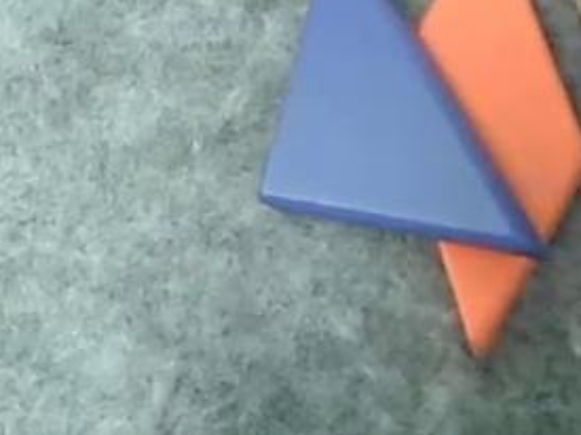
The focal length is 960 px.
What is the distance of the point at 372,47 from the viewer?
0.158 m

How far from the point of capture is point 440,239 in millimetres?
150

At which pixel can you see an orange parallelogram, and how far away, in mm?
(510, 121), 153 mm

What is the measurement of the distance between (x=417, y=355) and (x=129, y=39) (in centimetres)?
7.4

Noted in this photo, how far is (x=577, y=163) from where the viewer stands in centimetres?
15.0

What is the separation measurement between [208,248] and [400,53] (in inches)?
1.71

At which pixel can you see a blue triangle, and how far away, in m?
[394, 110], 0.154 m

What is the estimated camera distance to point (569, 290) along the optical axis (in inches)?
5.89

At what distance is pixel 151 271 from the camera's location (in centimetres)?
15.9

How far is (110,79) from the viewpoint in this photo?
169 millimetres

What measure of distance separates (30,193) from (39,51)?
2.6 centimetres

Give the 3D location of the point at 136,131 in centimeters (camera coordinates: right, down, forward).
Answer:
(-2.6, -1.5, 16.6)

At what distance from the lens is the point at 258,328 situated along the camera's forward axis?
154mm

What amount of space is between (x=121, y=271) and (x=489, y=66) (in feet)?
0.221

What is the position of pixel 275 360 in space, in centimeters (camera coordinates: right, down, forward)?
(-0.2, 2.3, 15.3)

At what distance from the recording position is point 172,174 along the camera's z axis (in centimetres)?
16.3
